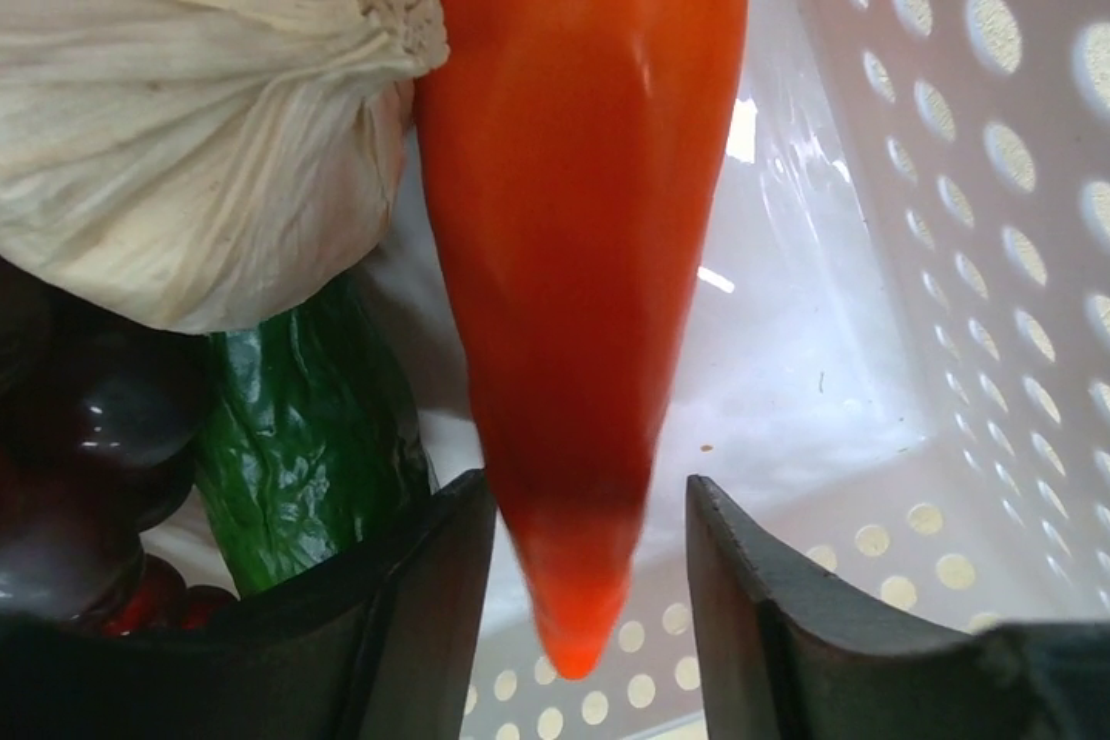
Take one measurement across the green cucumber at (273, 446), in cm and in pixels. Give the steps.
Physical size ≈ 3.8 cm
Edge pixels: (196, 483), (407, 385)
Apparent size = sqrt((407 - 196)^2 + (483 - 385)^2) = 233 px
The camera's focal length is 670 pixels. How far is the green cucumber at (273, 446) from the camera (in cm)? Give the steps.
Distance from the camera = focal length * physical size / apparent size = 670 * 3.8 / 233 = 10.9 cm
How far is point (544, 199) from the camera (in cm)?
7.6
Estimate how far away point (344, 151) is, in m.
0.064
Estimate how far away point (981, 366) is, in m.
0.123
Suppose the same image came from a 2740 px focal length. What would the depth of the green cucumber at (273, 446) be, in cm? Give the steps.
Distance from the camera = focal length * physical size / apparent size = 2740 * 3.8 / 233 = 44.7 cm
